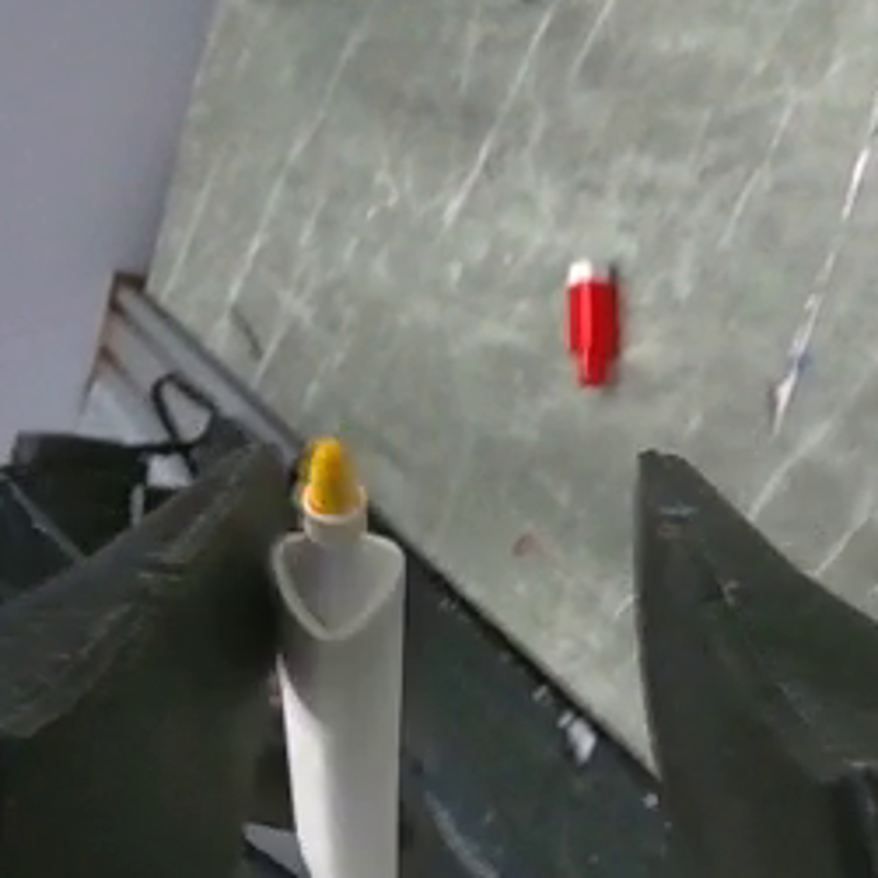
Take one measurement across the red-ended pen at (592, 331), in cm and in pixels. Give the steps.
Real size ≈ 3.9 cm
Endpoints: (592, 264), (592, 386)
Apparent size = 386 - 264 = 122 px
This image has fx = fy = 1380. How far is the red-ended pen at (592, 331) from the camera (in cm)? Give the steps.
Distance from the camera = focal length * real size / apparent size = 1380 * 3.9 / 122 = 44.1 cm
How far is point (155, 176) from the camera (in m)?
0.825
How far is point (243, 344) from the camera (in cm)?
68.4
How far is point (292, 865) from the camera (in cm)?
17.8
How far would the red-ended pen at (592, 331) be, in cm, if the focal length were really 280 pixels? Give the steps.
Distance from the camera = focal length * real size / apparent size = 280 * 3.9 / 122 = 9.0 cm
